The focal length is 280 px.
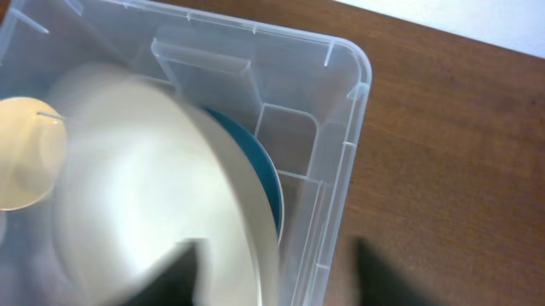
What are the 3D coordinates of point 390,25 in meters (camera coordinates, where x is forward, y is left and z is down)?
(0.346, -0.152, -0.160)

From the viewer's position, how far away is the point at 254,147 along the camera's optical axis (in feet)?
0.861

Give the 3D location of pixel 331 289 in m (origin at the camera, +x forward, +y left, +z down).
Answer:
(0.292, -0.065, 0.146)

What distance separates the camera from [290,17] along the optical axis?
35.3 cm

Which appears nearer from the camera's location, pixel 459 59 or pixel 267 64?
pixel 267 64

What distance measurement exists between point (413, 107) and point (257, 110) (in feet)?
0.610

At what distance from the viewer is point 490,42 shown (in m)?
0.328

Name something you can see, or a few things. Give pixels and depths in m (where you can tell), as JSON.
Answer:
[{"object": "container wall", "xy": [341, 145], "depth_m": 0.193}, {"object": "blue bowl", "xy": [259, 173]}]

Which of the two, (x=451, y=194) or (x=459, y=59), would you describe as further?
(x=459, y=59)

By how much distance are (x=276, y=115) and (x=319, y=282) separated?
201mm

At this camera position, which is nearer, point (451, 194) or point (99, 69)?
point (99, 69)

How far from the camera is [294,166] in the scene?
1.052 ft

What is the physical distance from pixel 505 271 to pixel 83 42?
1.587 feet

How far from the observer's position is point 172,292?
6.2cm

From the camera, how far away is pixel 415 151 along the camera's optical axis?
319 millimetres

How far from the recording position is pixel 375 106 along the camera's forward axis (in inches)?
13.00

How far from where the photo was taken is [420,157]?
318mm

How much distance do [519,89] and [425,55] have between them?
0.379 feet
